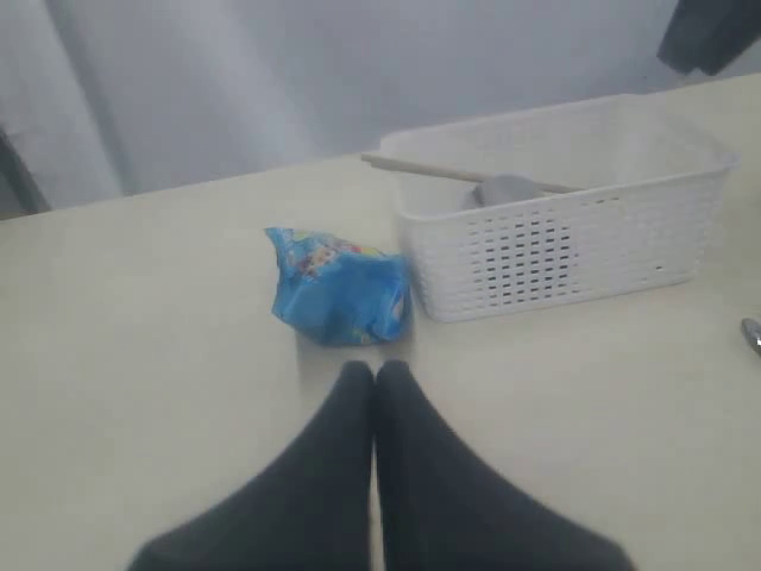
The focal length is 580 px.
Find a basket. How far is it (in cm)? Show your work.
Pixel: (571, 244)
Endpoints: (397, 232), (726, 177)
Size in the image = √((726 - 397)² + (232 - 177)²) = 334 px
Physical size ≈ 20.8 cm
Distance = focal length · physical size / size in the image = 580 · 20.8 / 334 = 36.1 cm
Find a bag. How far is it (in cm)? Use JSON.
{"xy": [341, 288], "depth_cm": 37.1}
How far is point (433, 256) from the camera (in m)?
0.39
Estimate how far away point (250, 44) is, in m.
0.74
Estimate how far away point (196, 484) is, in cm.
33.9
